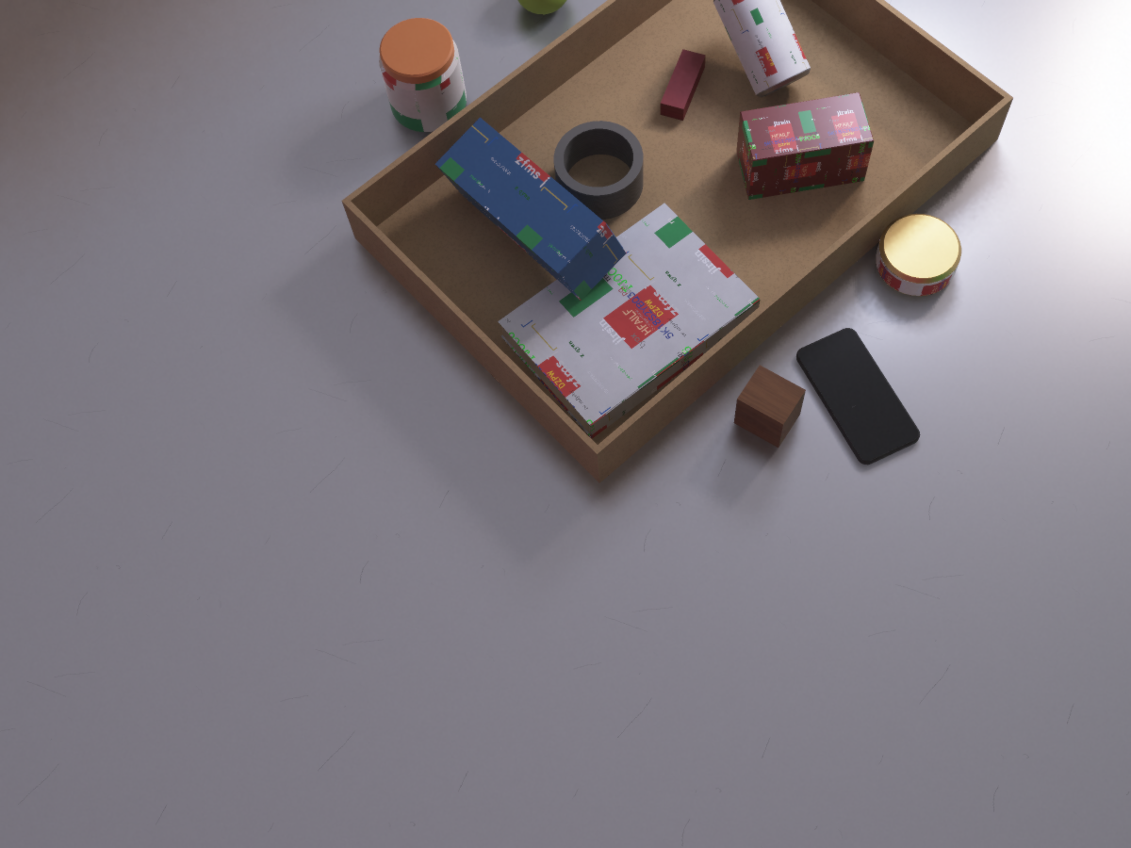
depth reading for the box at [804, 145] (meters):
1.48
camera depth of the book at [630, 322] (meters):
1.45
which farther the point at [809, 1] or the point at [136, 560]:
point at [809, 1]
sensor-to-point at [785, 158] distance (meters):
1.49
the block at [682, 85] depth from viewpoint (meters):
1.59
